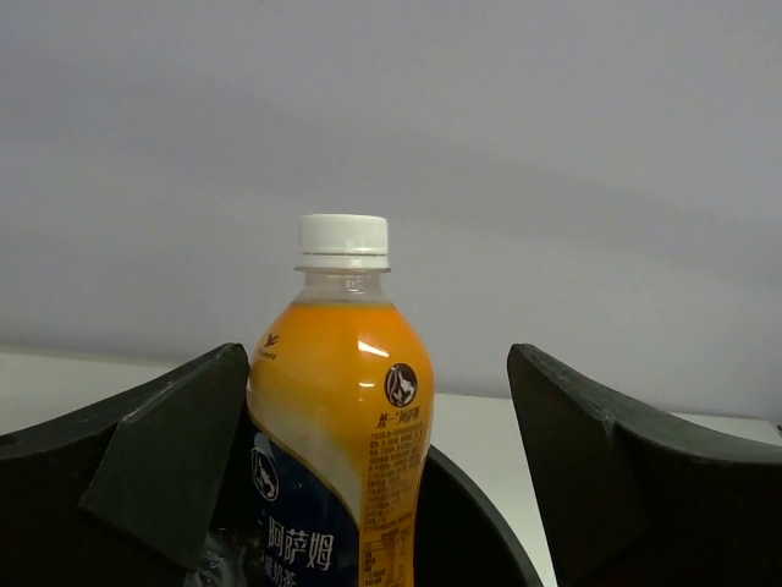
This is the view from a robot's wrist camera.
how far is the orange bottle away from the gripper tips
Measure in mm. -> 28 millimetres.
